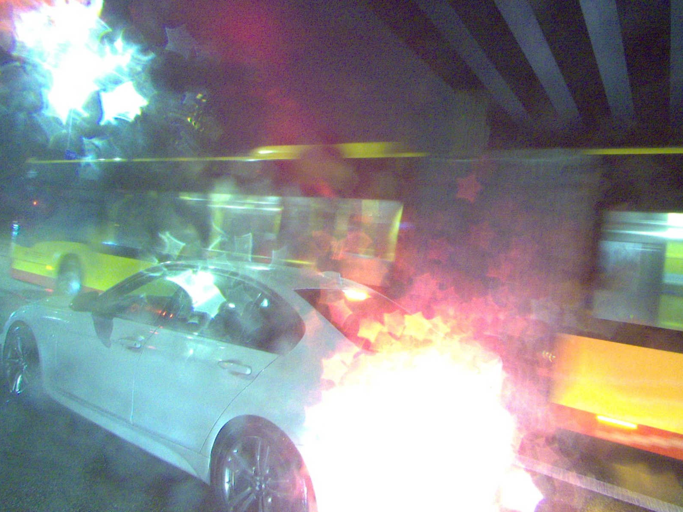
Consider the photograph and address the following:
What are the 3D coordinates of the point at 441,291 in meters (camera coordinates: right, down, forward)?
(1.07, 0.37, 4.51)

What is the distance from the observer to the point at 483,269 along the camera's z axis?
4259 mm

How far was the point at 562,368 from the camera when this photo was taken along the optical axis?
3.86 metres

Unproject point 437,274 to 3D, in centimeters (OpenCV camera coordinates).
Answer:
(104, 20, 455)

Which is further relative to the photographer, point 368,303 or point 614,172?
point 614,172

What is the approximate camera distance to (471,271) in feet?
14.3

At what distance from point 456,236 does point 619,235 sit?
1464 millimetres

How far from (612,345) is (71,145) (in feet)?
94.3

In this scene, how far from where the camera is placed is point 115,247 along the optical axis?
7469 millimetres

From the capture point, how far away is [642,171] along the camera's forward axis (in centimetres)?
364

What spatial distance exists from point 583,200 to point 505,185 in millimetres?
717

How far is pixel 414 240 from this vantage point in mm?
4604

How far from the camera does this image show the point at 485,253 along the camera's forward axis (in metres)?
4.29

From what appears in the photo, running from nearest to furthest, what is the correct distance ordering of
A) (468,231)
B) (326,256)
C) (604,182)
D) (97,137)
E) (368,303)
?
(368,303)
(604,182)
(468,231)
(326,256)
(97,137)

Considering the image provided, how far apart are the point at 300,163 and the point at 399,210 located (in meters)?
2.12

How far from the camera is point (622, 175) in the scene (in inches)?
147

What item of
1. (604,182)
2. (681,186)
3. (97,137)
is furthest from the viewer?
(97,137)

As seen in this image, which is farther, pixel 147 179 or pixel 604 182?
pixel 147 179

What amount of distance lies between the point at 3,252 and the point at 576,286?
2190 centimetres

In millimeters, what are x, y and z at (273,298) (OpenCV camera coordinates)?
(-410, 248, 2546)

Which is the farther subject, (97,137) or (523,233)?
(97,137)

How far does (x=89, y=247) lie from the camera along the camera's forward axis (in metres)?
7.90

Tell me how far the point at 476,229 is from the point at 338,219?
387 centimetres
